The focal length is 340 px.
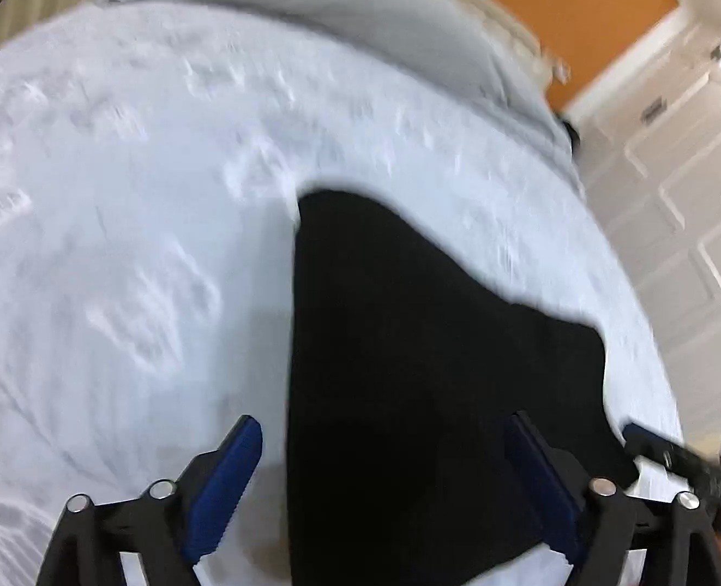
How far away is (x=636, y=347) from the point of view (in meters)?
0.527

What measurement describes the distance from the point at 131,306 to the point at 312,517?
135mm

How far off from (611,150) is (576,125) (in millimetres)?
410

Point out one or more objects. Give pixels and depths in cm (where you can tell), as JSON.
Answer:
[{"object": "pale butterfly-print bedspread", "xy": [110, 268], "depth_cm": 15.0}, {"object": "black pants", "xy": [415, 387]}, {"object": "grey duvet", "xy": [361, 22]}]

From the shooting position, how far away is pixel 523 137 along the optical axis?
3.224 feet

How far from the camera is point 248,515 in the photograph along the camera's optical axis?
0.121 metres

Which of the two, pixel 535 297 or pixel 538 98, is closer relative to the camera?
pixel 535 297

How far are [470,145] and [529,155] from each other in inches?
20.24

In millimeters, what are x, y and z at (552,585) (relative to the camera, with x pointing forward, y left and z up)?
(151, -143, -219)

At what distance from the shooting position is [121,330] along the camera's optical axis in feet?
0.452

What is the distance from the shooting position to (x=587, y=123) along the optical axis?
1768mm

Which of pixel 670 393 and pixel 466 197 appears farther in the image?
pixel 670 393

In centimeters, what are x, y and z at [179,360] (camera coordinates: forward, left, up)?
(14.7, 8.9, -3.1)

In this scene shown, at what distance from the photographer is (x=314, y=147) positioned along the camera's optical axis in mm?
312

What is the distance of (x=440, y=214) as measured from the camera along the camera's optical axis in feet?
1.155

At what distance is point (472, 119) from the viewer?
0.801 metres

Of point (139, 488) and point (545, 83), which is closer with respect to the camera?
point (139, 488)

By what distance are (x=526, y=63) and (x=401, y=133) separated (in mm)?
1634
